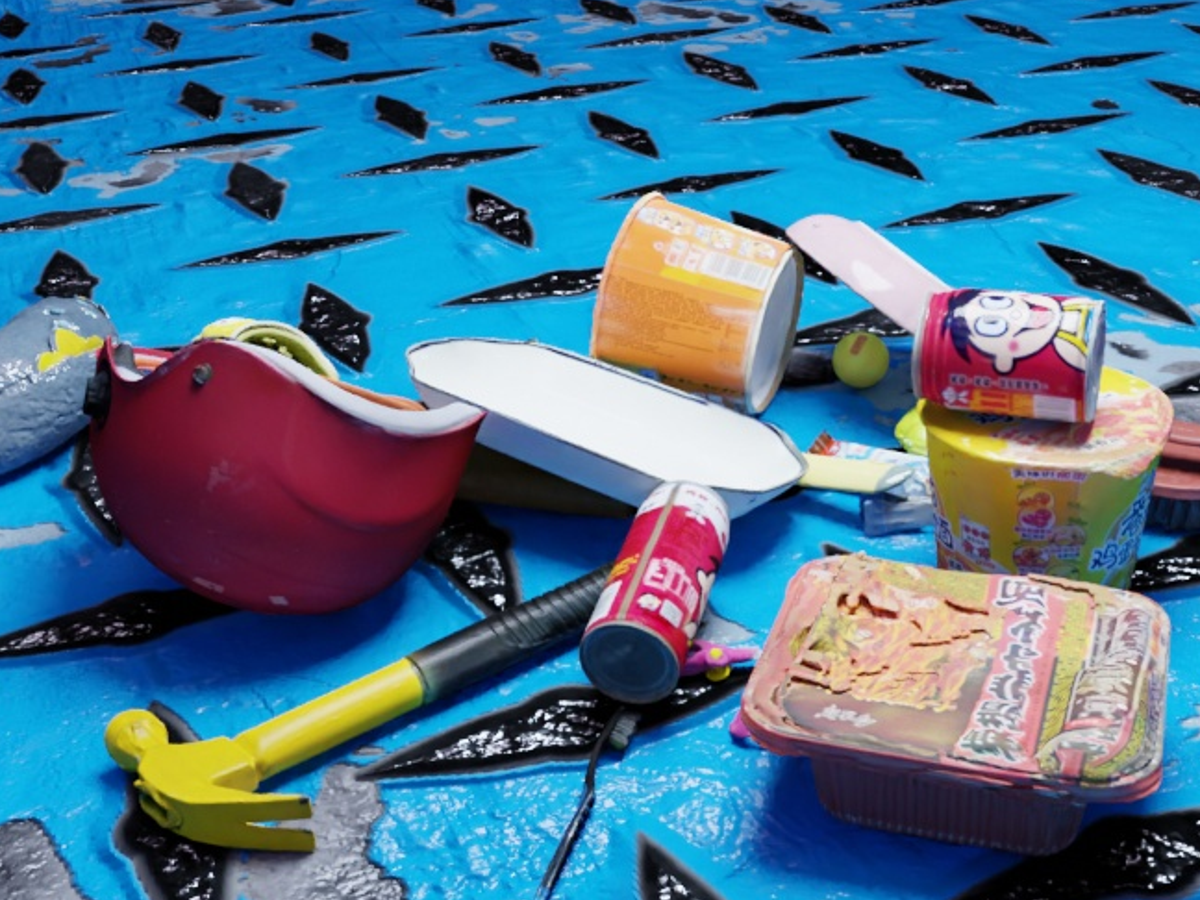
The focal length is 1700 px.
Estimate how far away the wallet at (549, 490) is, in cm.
111.5
